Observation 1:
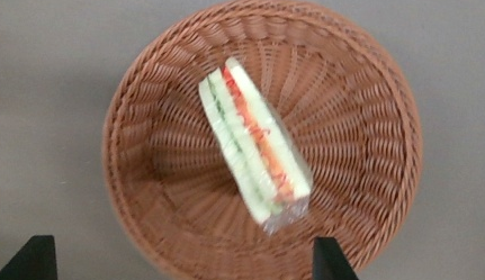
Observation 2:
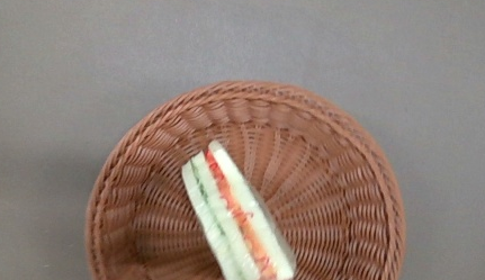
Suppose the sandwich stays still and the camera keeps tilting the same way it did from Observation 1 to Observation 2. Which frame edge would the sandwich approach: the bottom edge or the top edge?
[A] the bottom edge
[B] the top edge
A
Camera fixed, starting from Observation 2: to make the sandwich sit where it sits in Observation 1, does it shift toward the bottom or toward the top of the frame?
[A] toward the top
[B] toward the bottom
A
